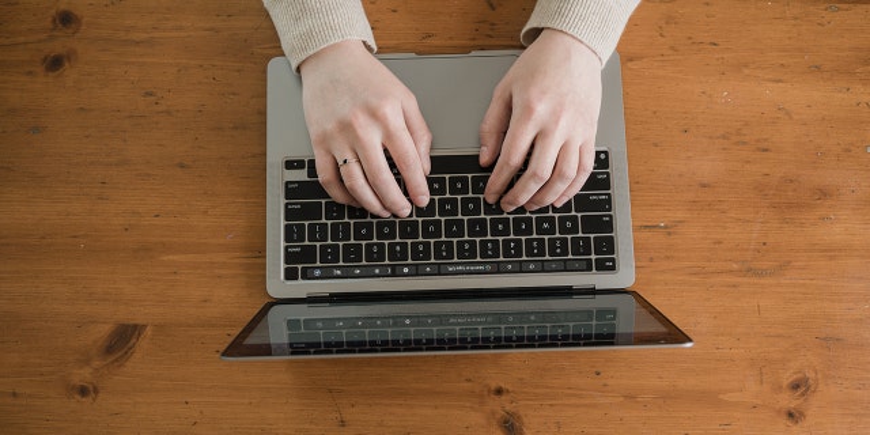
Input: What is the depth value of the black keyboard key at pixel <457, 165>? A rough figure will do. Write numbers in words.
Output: Seventy-four centimetres
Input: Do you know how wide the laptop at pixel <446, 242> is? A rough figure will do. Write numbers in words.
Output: Twenty-nine centimetres
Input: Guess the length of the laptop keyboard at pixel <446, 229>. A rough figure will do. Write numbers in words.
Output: Twenty-six centimetres
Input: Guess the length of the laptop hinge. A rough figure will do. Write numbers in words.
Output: Twenty-three centimetres
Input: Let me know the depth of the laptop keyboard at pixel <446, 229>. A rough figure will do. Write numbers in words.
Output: Seventy-three centimetres
